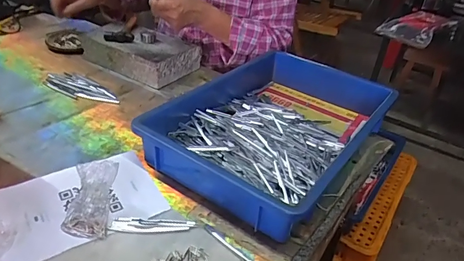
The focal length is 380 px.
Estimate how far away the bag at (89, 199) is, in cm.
49.4
